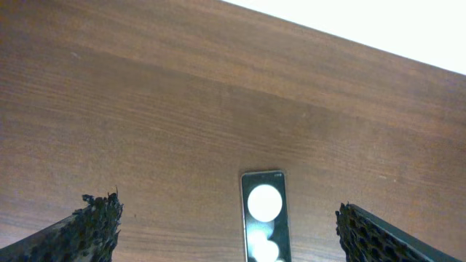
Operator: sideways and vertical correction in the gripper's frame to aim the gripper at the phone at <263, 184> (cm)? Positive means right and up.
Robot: 4.7, -16.8
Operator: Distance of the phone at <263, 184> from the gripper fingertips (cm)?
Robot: 28.8
